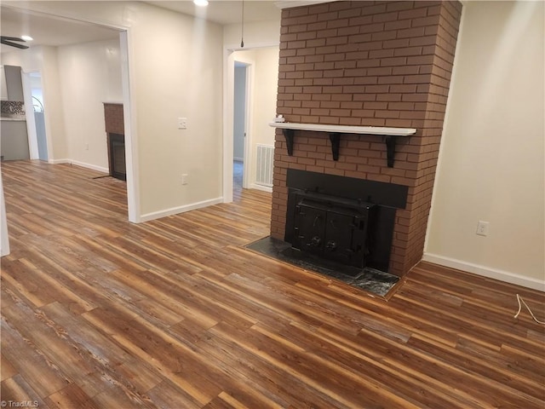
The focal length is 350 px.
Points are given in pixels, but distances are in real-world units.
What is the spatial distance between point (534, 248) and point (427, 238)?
2.60ft

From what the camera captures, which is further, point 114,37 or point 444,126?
point 114,37

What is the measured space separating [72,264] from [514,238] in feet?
11.9

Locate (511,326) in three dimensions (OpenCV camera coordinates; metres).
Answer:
(1.57, 0.80, 2.29)

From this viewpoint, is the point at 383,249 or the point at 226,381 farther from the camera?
the point at 383,249

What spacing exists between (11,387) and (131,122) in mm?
2678

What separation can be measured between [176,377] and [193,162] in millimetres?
3087

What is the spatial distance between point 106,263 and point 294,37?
8.35ft

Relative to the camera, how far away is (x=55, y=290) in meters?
2.43

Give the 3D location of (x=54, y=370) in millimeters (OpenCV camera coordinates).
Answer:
(-1078, 818, 1719)

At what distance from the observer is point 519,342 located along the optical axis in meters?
2.13

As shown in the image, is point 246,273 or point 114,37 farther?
point 114,37

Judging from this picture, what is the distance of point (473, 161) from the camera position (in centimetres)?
292

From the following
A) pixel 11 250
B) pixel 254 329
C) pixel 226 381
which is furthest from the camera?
pixel 11 250

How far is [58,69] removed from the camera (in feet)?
23.0

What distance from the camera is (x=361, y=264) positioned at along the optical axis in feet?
9.59

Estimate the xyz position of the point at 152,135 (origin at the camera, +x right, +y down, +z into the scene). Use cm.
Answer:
(-134, -76, 388)

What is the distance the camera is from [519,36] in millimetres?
2609

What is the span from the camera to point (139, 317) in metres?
2.19

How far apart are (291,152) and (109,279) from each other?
191cm

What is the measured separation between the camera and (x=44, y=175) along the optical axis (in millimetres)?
6109

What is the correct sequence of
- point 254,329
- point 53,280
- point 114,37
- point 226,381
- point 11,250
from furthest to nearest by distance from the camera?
point 114,37, point 11,250, point 53,280, point 254,329, point 226,381

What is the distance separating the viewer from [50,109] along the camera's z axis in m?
7.04
